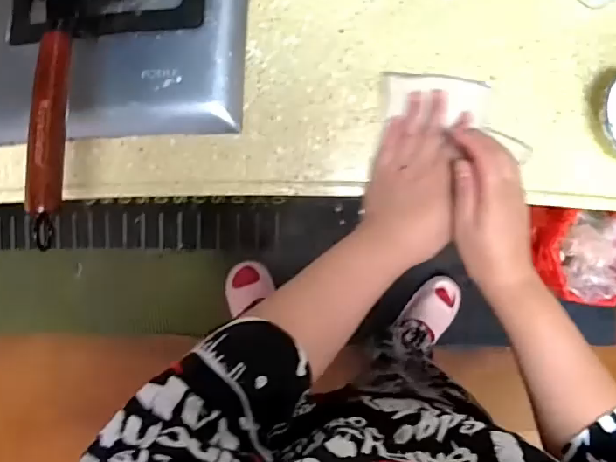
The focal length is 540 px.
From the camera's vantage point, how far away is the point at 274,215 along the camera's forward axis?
1409 millimetres

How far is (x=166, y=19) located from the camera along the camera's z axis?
1.739ft

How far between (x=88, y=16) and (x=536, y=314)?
1.724 ft

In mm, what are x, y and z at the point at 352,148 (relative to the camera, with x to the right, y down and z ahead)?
(45, -85, 551)

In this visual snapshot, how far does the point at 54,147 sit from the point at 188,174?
18.2 cm

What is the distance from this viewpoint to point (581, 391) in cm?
39.5

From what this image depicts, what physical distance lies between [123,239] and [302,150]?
0.990 meters

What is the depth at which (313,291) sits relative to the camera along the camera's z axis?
44.7 cm

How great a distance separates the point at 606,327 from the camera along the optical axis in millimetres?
1438

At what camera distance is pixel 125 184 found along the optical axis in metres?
0.549

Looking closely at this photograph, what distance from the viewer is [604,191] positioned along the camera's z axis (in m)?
0.560

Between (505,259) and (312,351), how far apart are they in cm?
19.1

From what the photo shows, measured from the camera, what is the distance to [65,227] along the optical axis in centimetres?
141.2

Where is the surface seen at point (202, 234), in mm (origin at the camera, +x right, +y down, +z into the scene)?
(-277, 7, 1407)

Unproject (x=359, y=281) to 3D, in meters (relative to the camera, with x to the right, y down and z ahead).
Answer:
(0.043, 0.042, 0.452)

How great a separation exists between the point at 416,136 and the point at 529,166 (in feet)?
0.440

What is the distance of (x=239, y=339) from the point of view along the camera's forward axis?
1.253 feet
